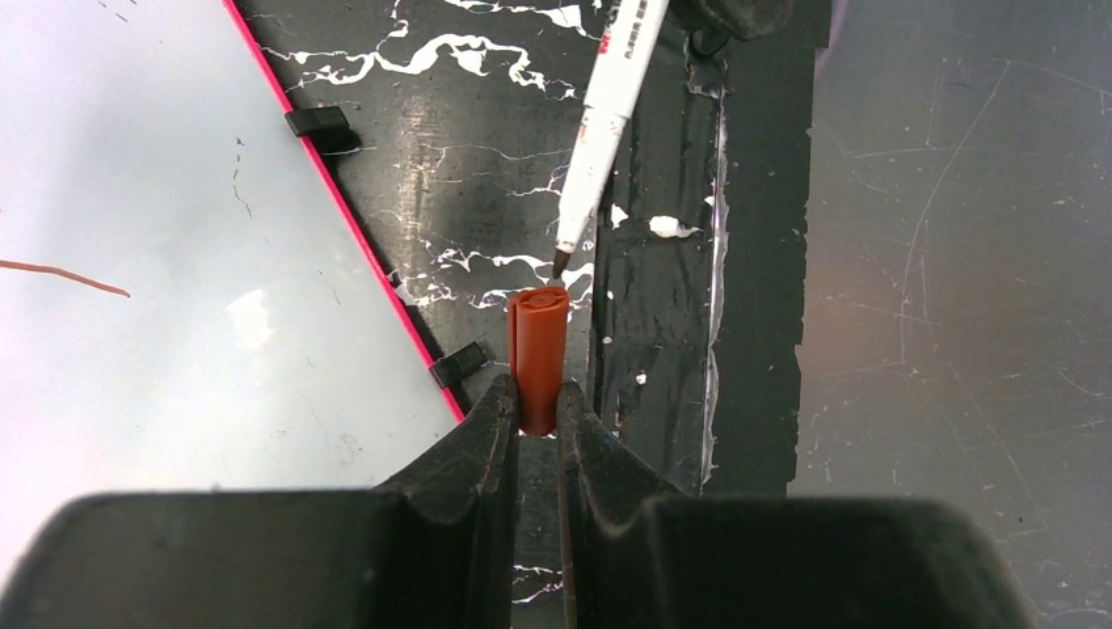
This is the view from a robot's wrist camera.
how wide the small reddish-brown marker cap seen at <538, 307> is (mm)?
12 millimeters
